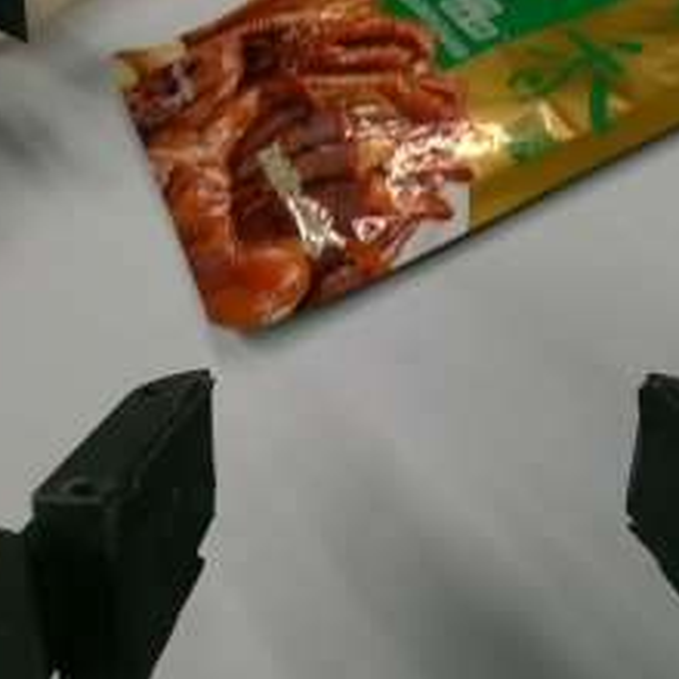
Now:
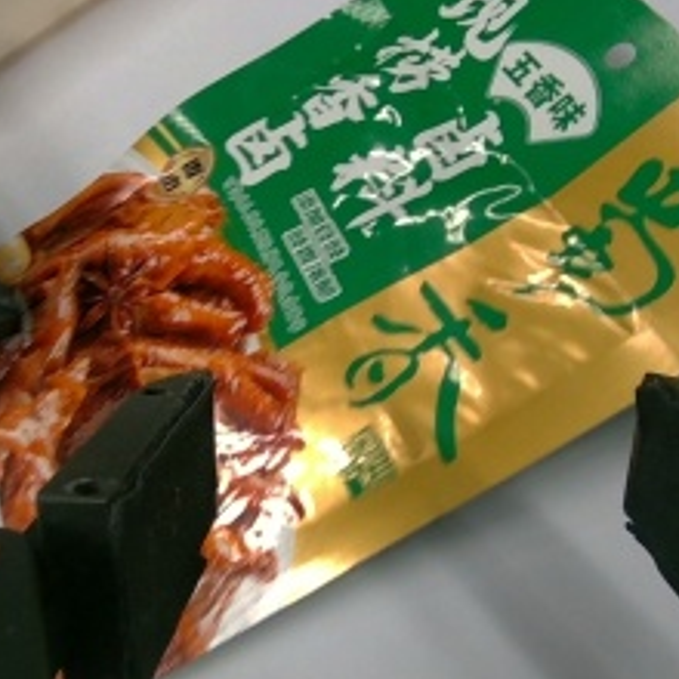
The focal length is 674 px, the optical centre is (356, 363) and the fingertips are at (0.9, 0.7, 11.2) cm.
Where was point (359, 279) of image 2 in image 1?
[513, 21]
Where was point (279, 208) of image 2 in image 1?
out of view
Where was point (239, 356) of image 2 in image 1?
[408, 75]
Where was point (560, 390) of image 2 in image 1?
out of view
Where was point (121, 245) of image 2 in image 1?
[286, 20]
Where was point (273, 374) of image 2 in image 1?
[441, 85]
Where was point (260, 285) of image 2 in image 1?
[423, 33]
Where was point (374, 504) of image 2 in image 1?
[537, 166]
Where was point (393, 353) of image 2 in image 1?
[547, 69]
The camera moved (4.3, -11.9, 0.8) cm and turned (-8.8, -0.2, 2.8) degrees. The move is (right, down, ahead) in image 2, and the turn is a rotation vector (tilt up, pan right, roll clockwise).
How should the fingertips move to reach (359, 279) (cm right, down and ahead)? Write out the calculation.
Match in image 1: (513, 21)
Lens distortion: small
Without the rotation = (513, 21) rotated by (8.8, 0.2, -2.8) degrees = (510, -130)
Parallax in y = -130 - 279 = -409 px
Pixels from centre = -130 - 363 = -493 px
Depth = (focal length * move down - pixels from centre * move ahead) / parallax = (674 * (-11.9) - (-493) * 0.8) / (-409) = (-8020.6 - (-394.4)) / (-409) = -7626.2 / (-409) = 18.6 cm
Right of the camera = (x - centre x) * depth / focal length = (359 - 356) * 18.6 / 674 = 0.1 cm
Down from the camera = (y - centre y) * depth / focal length = (279 - 363) * 18.6 / 674 = -2.3 cm
Offset = (right, down, depth) - fingertips = (0.1, -2.3, 18.6) - (0.9, 0.7, 11.2) = (-0.8, -3.0, 7.4) cm
Between the fingers? no
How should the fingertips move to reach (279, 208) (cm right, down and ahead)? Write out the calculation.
Match in image 1: out of view, so can't triangulate
Depth ≈ 20.0 cm
Right of the camera = (x - centre x) * depth / focal length = (279 - 356) * 20.0 / 674 = -2.3 cm
Down from the camera = (y - centre y) * depth / focal length = (208 - 363) * 20.0 / 674 = -4.6 cm
Offset = (right, down, depth) - fingertips = (-2.3, -4.6, 20.0) - (0.9, 0.7, 11.2) = (-3.2, -5.3, 8.8) cm
Between the fingers? no
